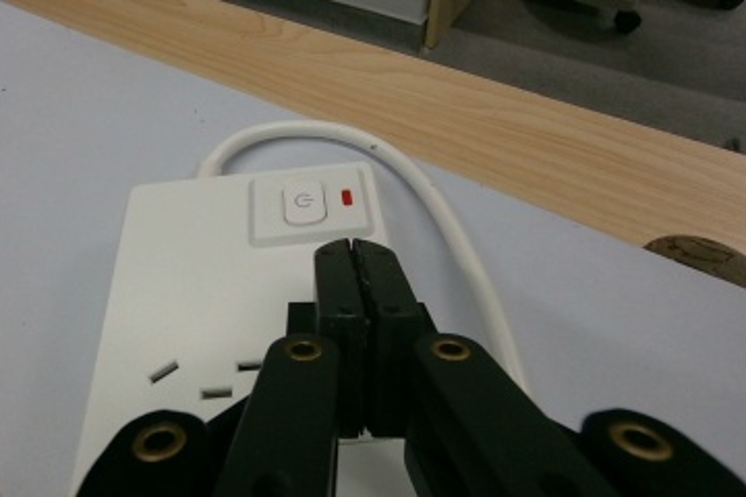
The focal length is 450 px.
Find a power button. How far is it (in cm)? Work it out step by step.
Pixel: (301, 191)
Edges: (284, 202), (324, 202)
Apparent size = 324 - 284 = 40 px
Actual size ≈ 1.3 cm
Distance = focal length · actual size / apparent size = 450 · 1.3 / 40 = 14.6 cm
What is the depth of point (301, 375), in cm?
6.5
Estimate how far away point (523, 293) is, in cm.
15.1
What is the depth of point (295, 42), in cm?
28.4
